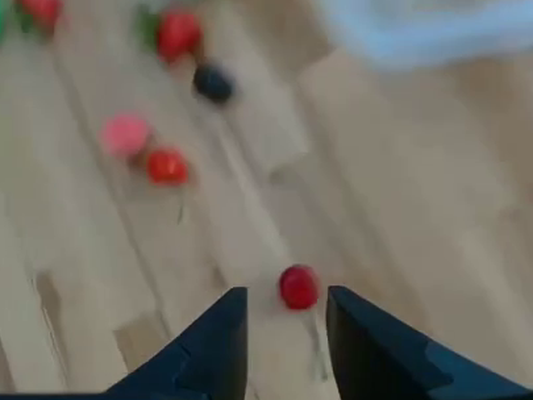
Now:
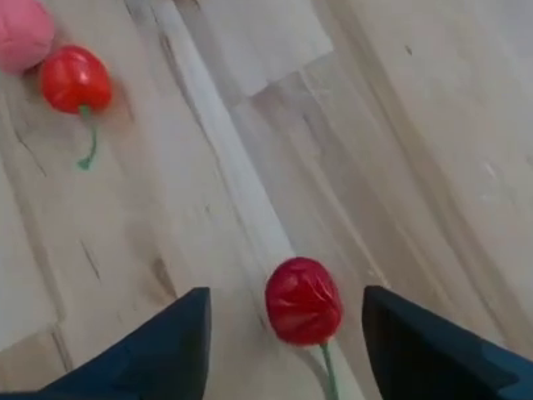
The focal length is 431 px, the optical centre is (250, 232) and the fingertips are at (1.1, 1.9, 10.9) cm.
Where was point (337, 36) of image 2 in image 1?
[312, 143]
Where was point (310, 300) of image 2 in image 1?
[304, 287]
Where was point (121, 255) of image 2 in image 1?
[194, 267]
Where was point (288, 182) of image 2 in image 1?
[289, 224]
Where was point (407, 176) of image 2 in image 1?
[352, 220]
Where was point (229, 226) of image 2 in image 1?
[256, 248]
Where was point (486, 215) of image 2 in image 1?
[393, 240]
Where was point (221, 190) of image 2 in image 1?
[252, 229]
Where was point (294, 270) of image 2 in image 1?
[294, 271]
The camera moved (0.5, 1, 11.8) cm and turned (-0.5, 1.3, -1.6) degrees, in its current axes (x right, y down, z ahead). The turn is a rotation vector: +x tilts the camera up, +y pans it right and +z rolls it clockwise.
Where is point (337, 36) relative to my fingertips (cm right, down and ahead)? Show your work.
Match in image 1: (312, 143)
Lens distortion: small
Corrected for the turn = (312, 143) rotated by (0.5, -1.3, 1.6) degrees = (305, 141)
Disparity in y = 141 - 36 = 105 px
Pixels from centre = 141 - 232 = -91 px
Depth = (focal length · move down - pixels from centre · move ahead) / disparity = (431 · 1 - (-91) · 11.8) / 105 = (431 - (-1073.8)) / 105 = 1504.8 / 105 = 14.3 cm
Right of the camera = (x - centre x) · depth / focal length = (337 - 250) · 14.3 / 431 = 2.9 cm
Down from the camera = (y - centre y) · depth / focal length = (36 - 232) · 14.3 / 431 = -6.5 cm
From the fingertips = (right, down, depth) - fingertips = (2.9, -6.5, 14.3) - (1.1, 1.9, 10.9) = (1.8, -8.4, 3.4) cm
Between the fingers? no
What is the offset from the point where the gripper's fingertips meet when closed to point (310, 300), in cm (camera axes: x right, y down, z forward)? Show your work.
Match in image 1: (304, 287)
Lens distortion: small, but the parallax is too slight for a reliable depth
Depth by eye ≈ 12.5 cm
Right of the camera = (x - centre x) · depth / focal length = (310 - 250) · 12.5 / 431 = 1.7 cm
Down from the camera = (y - centre y) · depth / focal length = (300 - 232) · 12.5 / 431 = 2.0 cm
From the fingertips = (right, down, depth) - fingertips = (1.7, 2.0, 12.5) - (1.1, 1.9, 10.9) = (0.6, 0.1, 1.6) cm
Between the fingers? maybe
